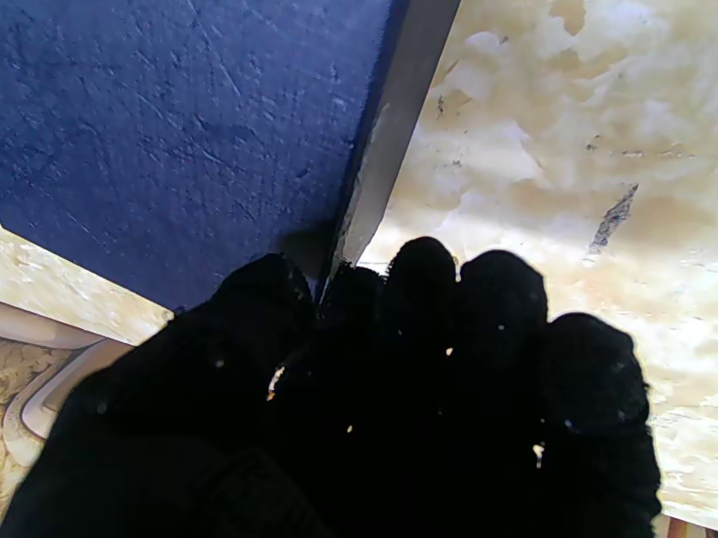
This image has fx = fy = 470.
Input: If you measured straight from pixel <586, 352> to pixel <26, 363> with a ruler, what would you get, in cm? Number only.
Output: 54.1
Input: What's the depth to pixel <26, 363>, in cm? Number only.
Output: 45.9
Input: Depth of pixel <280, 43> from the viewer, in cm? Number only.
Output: 9.0
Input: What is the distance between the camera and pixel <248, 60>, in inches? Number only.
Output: 3.7
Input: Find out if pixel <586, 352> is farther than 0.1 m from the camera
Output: no
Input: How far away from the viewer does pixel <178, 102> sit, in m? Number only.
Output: 0.106
